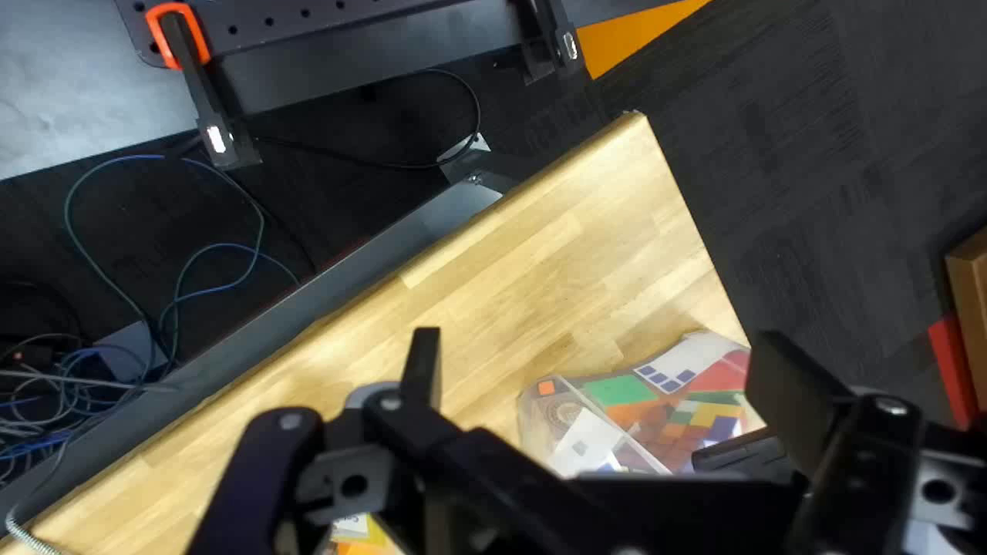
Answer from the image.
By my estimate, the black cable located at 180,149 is 106.5cm from the camera.
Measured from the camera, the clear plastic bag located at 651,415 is 48.7cm away.
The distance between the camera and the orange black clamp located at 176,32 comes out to 34.4cm.
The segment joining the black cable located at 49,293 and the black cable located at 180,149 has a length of 37.0cm.
